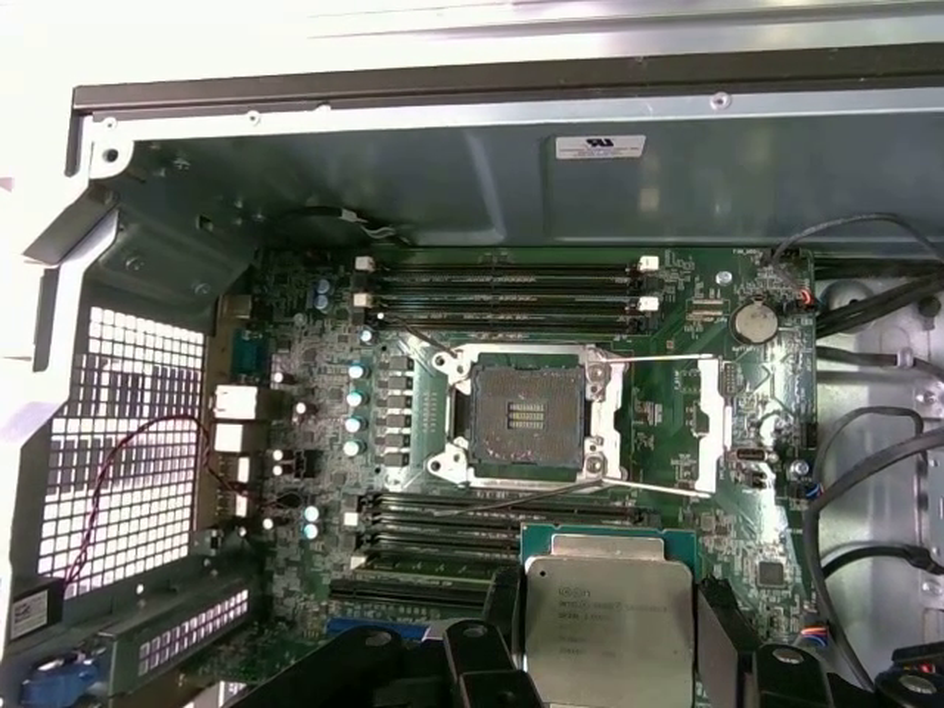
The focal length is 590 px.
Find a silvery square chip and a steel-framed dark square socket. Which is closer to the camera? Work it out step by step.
Silvery square chip: at (606, 627), depth: about 14.3 cm
Steel-framed dark square socket: at (527, 418), depth: about 29.0 cm
Depths: 14.3 < 29.0
Answer: silvery square chip
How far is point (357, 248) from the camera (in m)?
0.307
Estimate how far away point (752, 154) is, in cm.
18.3
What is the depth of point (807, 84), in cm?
15.2
